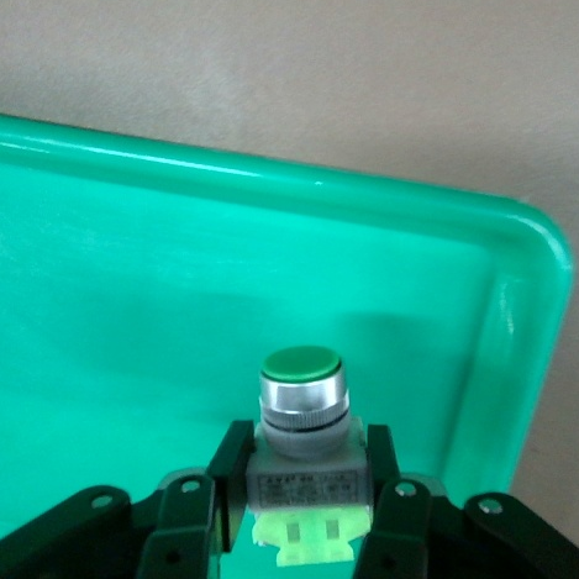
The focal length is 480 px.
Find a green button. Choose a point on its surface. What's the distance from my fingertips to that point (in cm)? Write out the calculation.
Where the fingertips would meet: at (309, 468), depth ~ 16.4 cm
Green button: at (299, 363), depth ~ 15.0 cm
Forward = object depth - fingertip depth = 15.0 - 16.4 = -1.4 cm
Right of the fingertips ~ -0.2 cm
Down from the fingertips ~ -3.9 cm
Distance = sqrt(forward**2 + right**2 + down**2) = sqrt((-1.4)**2 + (-0.2)**2 + (-3.9)**2) = 4.1 cm
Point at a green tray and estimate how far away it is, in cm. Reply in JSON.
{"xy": [126, 275], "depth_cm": 20.8}
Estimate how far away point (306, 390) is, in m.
0.139
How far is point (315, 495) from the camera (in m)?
0.141
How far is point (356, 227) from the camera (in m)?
0.193
